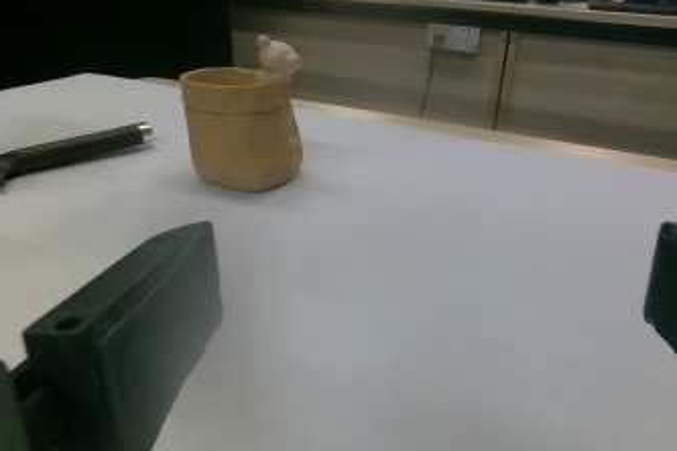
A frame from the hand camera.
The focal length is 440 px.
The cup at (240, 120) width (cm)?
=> 7.4
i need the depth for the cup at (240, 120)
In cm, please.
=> 30.2
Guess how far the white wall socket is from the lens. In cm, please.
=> 141.8
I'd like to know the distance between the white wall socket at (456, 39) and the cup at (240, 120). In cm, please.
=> 125.4
